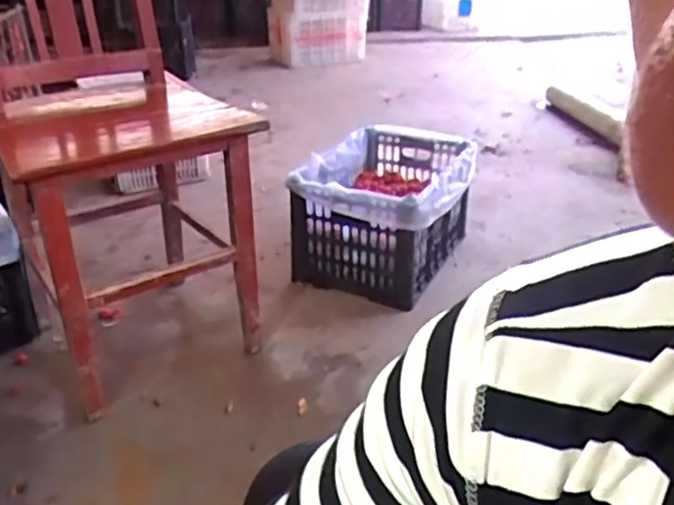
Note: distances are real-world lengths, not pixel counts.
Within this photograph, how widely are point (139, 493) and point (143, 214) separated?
40.66 inches

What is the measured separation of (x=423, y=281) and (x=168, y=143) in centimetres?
82.0

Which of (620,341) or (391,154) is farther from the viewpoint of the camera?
(391,154)

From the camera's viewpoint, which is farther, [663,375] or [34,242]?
[34,242]

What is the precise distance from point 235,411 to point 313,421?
15.5cm

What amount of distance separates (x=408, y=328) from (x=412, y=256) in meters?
0.17

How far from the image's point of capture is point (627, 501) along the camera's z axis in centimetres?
20.4

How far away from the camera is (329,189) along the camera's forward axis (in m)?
1.57

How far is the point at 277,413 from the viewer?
1.31 meters

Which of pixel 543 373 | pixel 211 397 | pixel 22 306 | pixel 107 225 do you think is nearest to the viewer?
pixel 543 373

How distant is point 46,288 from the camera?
1.32 m

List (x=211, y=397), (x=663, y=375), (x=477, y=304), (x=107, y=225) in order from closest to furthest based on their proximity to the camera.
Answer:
(x=663, y=375)
(x=477, y=304)
(x=211, y=397)
(x=107, y=225)

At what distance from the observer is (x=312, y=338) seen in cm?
150.8

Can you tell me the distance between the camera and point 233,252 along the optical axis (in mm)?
1344

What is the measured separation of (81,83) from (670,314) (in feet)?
4.83

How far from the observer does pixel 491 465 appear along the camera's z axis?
0.24 metres

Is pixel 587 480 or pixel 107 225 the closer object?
pixel 587 480

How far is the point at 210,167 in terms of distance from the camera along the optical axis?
2.29 m

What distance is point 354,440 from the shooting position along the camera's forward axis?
29.6 centimetres

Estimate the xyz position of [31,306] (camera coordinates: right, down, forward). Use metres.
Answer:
(-0.681, 0.120, 1.495)

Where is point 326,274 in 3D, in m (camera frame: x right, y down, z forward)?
(-0.026, 0.057, 1.703)

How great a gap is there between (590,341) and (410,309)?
56.24 inches

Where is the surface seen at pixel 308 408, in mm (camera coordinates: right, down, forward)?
(-57, 310, 1337)
